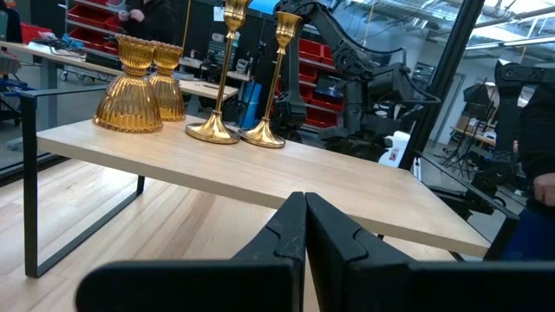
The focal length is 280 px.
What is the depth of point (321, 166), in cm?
34.1
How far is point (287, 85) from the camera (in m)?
0.75
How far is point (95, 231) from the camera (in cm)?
35.0
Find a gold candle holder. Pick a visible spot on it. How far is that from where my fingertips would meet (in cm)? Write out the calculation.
Where the fingertips would meet: at (305, 207), depth ≈ 11.0 cm
Gold candle holder: at (127, 111), depth ≈ 28.8 cm
Ahead = object depth - fingertip depth = 28.8 - 11.0 = 17.8 cm
Right of the fingertips ≈ -16.7 cm
Down from the fingertips ≈ -6.8 cm
Straight-line distance = √(ahead² + right² + down²) = √(17.8² + (-16.7)² + (-6.8)²) = 25.3 cm
